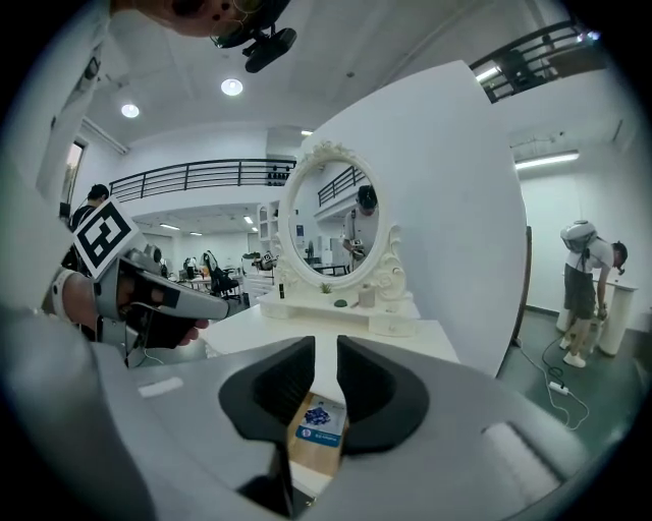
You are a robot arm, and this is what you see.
### Tell me how far into the scene the spot at pixel (x=194, y=175) sits, measured from the camera. No need to be exact.
302 cm

### Can you tell how far the spot at pixel (x=412, y=305) is from the camera? No need to be exact.
54 cm

### Judging from the image, how far is the spot at pixel (x=243, y=148) from the spot at pixel (x=194, y=175)? No need to be exact.
155 cm

